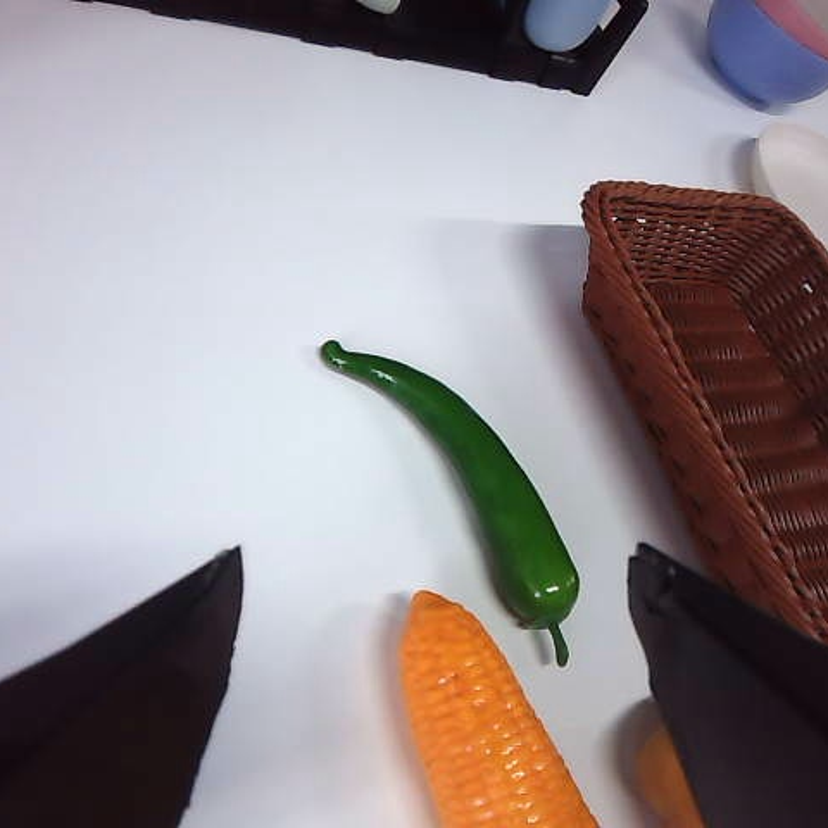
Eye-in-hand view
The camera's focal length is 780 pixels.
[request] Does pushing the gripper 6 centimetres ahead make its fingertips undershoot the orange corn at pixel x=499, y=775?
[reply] yes
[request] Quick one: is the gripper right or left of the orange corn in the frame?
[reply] left
